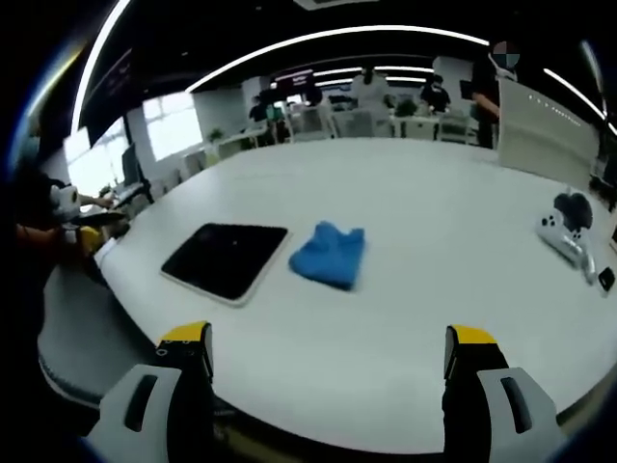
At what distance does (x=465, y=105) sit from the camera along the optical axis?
263.3 centimetres

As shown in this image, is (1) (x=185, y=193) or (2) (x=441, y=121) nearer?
(1) (x=185, y=193)

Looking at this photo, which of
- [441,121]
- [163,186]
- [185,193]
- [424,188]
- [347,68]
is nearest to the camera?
[424,188]

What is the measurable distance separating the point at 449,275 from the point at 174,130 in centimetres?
619.0

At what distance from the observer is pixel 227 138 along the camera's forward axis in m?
3.982

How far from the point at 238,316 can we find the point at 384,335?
160 mm

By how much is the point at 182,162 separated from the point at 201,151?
0.616 meters

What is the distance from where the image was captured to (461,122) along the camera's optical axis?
6.547 feet

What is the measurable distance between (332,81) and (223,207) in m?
6.807

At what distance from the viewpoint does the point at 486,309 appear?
16.0cm

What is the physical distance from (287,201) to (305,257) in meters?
0.221

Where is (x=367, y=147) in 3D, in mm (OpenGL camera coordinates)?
(213, 395, -822)

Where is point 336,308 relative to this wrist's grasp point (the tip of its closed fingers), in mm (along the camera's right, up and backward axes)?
(7, -21, -79)

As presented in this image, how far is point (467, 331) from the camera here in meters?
0.079

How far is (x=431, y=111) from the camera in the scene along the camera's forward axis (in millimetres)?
2889

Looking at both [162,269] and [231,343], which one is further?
[162,269]

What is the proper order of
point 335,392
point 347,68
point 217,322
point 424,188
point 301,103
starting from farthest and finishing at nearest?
1. point 347,68
2. point 301,103
3. point 424,188
4. point 217,322
5. point 335,392

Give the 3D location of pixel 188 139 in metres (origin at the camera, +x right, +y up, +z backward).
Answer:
(-3.656, 2.708, -4.343)

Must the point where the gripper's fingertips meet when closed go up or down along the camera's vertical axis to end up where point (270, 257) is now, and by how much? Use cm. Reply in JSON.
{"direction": "up", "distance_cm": 2.6}

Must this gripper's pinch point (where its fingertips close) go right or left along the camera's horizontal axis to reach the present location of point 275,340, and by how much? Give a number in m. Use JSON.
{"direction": "left", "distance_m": 0.056}

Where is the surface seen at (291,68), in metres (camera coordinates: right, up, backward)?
(-0.890, 5.334, -4.819)

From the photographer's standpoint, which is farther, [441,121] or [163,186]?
[163,186]

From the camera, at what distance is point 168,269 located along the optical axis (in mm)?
292

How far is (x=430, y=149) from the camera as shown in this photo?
74.2 centimetres

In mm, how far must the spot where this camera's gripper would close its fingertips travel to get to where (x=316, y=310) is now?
86

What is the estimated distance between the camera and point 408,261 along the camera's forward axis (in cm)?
24.5

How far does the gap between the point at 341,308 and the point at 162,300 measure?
0.272 metres
